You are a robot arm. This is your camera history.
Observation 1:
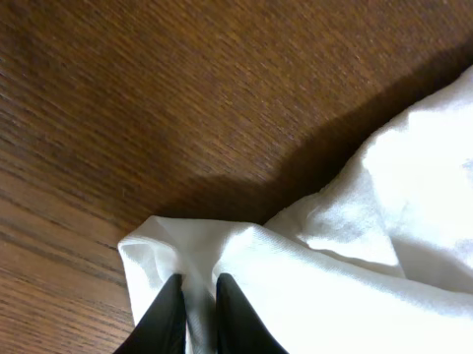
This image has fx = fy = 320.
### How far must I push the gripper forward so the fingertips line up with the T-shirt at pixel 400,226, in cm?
3.8 cm

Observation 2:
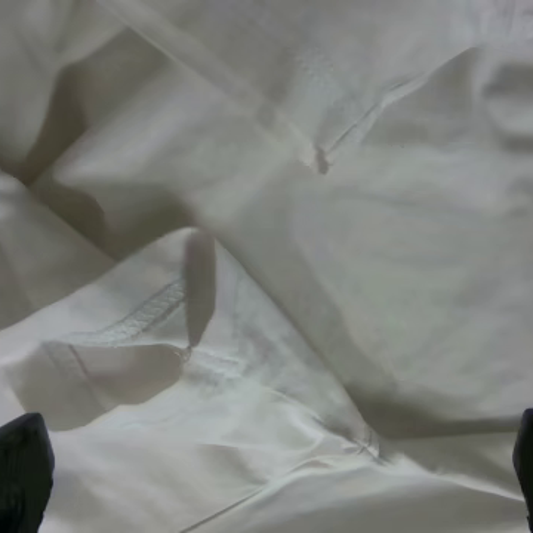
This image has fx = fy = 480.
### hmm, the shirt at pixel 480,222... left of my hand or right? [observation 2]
Right

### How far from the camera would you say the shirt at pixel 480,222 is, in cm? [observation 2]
20.4 cm

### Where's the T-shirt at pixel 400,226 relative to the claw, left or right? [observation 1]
Right

